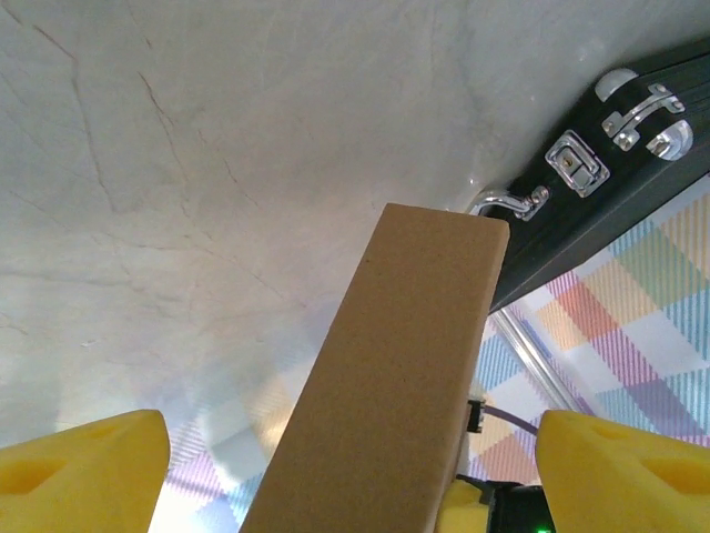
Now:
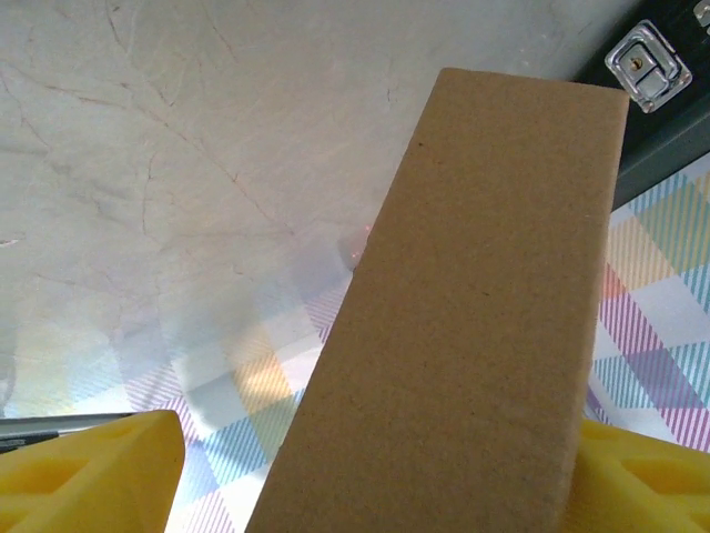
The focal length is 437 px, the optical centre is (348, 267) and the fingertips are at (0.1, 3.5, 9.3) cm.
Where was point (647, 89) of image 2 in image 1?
[578, 180]
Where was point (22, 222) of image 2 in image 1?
[106, 327]
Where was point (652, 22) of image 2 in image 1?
[575, 132]
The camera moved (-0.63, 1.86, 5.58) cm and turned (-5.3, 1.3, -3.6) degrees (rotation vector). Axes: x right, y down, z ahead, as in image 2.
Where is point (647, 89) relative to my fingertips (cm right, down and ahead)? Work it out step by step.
In image 1: (578, 180)
Lens distortion: small
Corrected for the turn = (578, 180) rotated by (5.3, -1.3, 3.6) degrees = (577, 153)
Shift in x = 577 - 647 = -70 px
Pixels from centre = 577 - 348 = 229 px
Depth = (focal length * move right - pixels from centre * move ahead) / shift = (437 * (-0.63) - 229 * 5.58) / (-70) = (-275.31 - 1277.82) / (-70) = -1553.13 / (-70) = 22.2 cm
Right of the camera: about 15.4 cm
Down from the camera: about -9.2 cm
From the fingertips = (right, down, depth) - fingertips = (15.4, -9.2, 22.2) - (0.1, 3.5, 9.3) = (15.3, -12.7, 12.9) cm
Between the fingers? no
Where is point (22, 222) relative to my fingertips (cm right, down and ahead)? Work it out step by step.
In image 1: (106, 327)
Lens distortion: small
Corrected for the turn = (106, 327) rotated by (5.3, -1.3, 3.6) degrees = (93, 271)
Shift in x = 93 - 22 = 71 px
Pixels from centre = 93 - 348 = -255 px
Depth = (focal length * move right - pixels from centre * move ahead) / shift = (437 * (-0.63) - (-255) * 5.58) / 71 = (-275.31 - (-1422.9)) / 71 = 1147.59 / 71 = 16.2 cm
Right of the camera: about -12.3 cm
Down from the camera: about -1.7 cm
From the fingertips = (right, down, depth) - fingertips = (-12.3, -1.7, 16.2) - (0.1, 3.5, 9.3) = (-12.4, -5.2, 6.9) cm
Between the fingers? no
